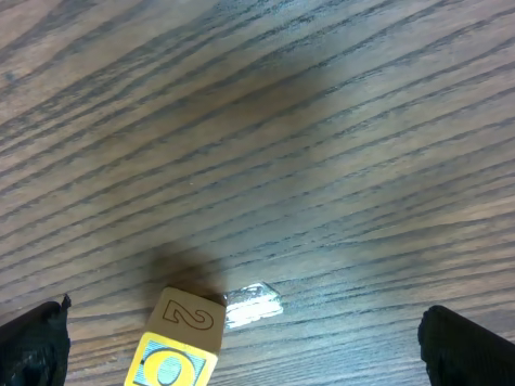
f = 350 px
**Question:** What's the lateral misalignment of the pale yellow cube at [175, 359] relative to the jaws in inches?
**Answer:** left: 1.1 inches

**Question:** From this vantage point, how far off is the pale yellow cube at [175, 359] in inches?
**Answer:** 5.2 inches

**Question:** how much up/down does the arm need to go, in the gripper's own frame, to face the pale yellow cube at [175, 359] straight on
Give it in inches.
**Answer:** down: 1.6 inches

